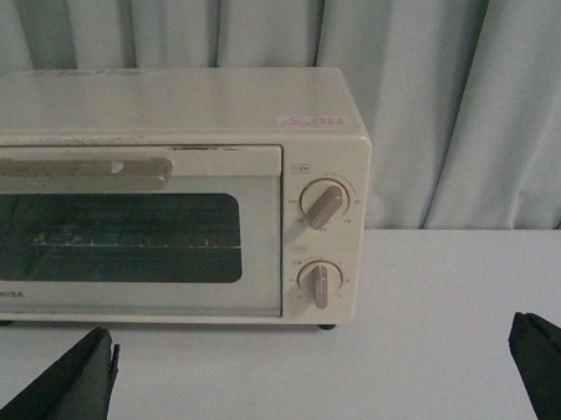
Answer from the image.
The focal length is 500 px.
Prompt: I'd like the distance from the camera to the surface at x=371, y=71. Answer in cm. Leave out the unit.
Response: 52.7

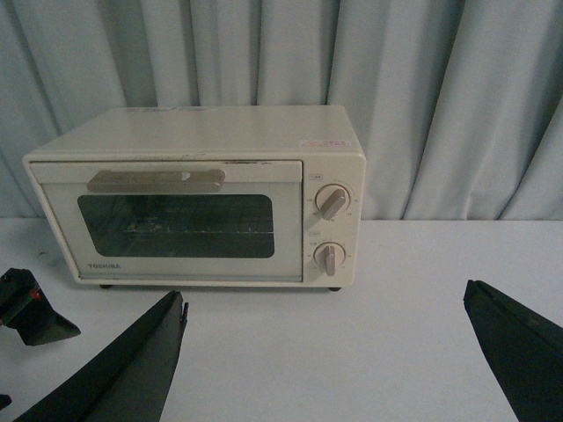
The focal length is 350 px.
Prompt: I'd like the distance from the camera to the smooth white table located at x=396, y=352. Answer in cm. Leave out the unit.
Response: 39.9

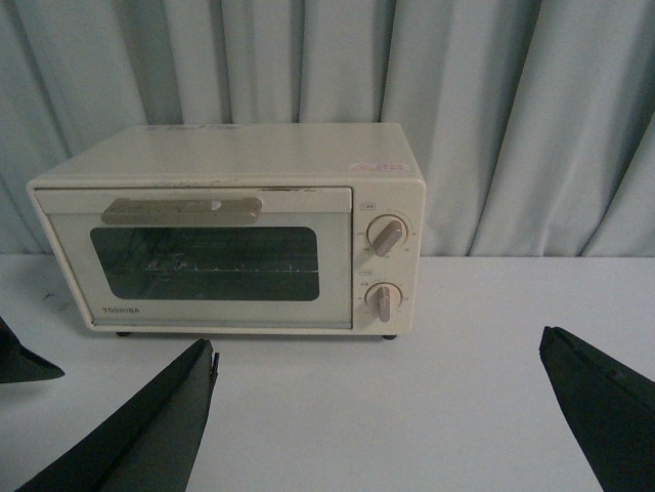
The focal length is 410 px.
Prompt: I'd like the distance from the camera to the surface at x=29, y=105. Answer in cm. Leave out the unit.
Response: 52.0

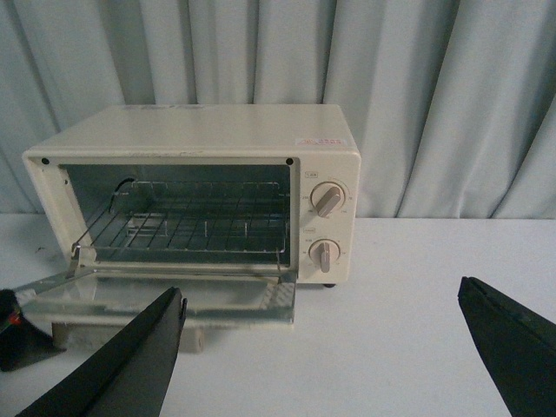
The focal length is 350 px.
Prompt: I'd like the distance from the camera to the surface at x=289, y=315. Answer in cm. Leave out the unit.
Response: 32.0

